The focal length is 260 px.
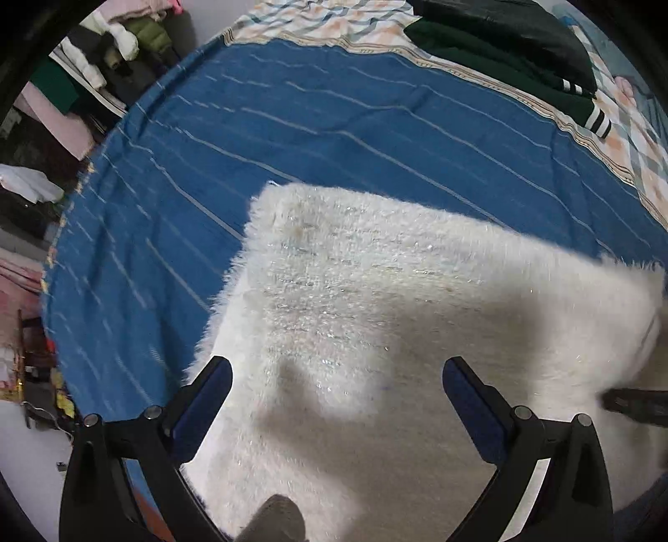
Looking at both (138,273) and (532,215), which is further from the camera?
(138,273)

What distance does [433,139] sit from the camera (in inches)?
8.04

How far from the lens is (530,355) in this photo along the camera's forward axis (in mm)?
139

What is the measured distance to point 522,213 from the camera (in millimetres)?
169

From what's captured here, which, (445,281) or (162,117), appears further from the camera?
(162,117)

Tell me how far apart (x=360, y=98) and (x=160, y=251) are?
281 mm

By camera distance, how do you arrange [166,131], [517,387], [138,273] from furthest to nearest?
[166,131], [138,273], [517,387]

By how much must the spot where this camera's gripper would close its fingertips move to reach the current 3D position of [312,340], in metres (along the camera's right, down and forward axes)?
(-0.016, 0.001, 0.030)

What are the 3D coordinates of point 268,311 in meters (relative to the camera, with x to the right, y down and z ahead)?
(-0.048, 0.019, 0.173)

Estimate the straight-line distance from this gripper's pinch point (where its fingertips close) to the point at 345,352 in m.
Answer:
0.028

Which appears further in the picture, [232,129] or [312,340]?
[232,129]

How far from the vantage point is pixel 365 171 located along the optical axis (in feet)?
0.664

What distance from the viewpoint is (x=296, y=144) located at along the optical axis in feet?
0.742

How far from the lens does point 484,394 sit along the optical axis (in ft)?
0.235

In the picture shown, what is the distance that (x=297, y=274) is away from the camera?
17.6 centimetres

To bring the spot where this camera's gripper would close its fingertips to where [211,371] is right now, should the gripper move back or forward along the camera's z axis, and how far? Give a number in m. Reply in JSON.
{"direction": "back", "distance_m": 0.044}

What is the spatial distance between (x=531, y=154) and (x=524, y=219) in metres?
0.104

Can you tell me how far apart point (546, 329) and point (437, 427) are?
108mm

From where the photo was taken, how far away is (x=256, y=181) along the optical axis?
22.0 cm

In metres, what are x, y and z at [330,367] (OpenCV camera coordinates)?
(-0.004, 0.053, 0.156)

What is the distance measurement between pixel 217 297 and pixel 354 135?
19.7 centimetres

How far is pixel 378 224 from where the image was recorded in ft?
0.576

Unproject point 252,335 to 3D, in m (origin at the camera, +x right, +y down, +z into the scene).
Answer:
(-0.060, 0.036, 0.171)

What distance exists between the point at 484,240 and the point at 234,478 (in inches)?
10.37

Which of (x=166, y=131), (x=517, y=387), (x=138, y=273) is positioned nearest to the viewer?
(x=517, y=387)

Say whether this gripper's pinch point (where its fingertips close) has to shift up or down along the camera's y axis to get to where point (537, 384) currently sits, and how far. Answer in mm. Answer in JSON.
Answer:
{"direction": "down", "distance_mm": 38}

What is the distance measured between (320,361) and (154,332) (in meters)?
0.165
